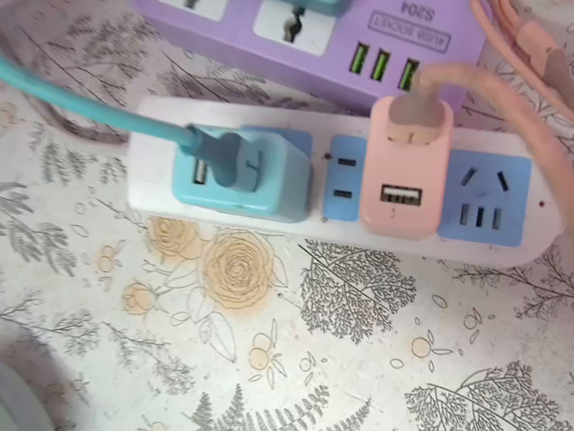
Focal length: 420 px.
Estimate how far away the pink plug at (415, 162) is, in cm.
12.8
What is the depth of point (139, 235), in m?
0.225
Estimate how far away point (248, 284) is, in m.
0.215
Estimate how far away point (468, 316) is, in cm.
19.8
